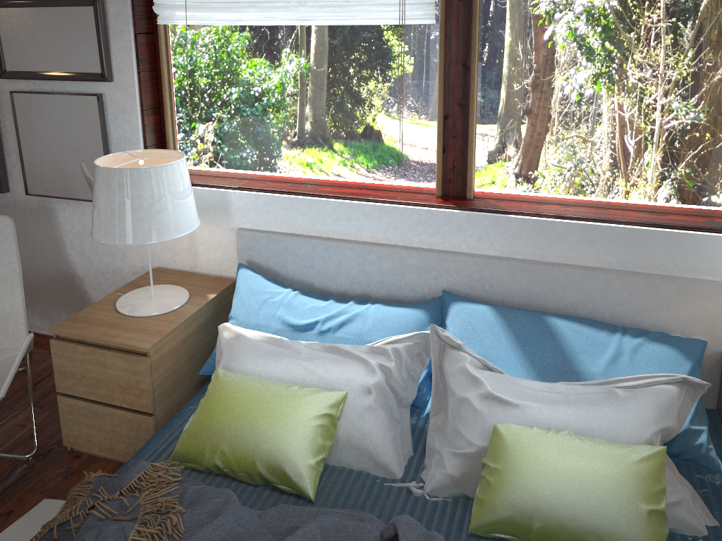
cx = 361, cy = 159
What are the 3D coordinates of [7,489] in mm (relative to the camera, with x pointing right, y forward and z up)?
(-1247, 2170, -1168)

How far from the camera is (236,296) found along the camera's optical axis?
7.93 feet

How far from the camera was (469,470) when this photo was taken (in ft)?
5.58

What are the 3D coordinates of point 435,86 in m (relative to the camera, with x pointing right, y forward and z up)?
(0.29, 2.38, 0.28)

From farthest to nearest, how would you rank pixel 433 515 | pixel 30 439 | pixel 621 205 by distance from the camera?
1. pixel 30 439
2. pixel 621 205
3. pixel 433 515

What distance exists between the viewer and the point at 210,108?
2.72m

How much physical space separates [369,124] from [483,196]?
539 millimetres

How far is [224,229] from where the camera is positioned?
2.66 meters

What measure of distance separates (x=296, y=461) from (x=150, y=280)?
1.04 metres

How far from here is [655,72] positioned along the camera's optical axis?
6.95 feet

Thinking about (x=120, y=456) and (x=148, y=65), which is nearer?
(x=120, y=456)

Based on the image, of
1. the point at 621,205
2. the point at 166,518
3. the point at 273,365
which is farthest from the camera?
the point at 621,205

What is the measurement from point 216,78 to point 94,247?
103 centimetres

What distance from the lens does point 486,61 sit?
90.3 inches

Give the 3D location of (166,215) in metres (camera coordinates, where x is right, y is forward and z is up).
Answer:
(-0.71, 2.24, -0.21)

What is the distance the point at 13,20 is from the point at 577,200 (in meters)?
2.52

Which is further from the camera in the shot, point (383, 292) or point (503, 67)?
point (383, 292)

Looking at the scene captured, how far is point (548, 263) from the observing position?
221 cm

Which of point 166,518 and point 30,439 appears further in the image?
point 30,439

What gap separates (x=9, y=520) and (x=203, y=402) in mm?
809

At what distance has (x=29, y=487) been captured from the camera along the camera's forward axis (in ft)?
7.16

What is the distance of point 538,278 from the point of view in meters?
2.22

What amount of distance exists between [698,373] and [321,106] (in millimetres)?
1645
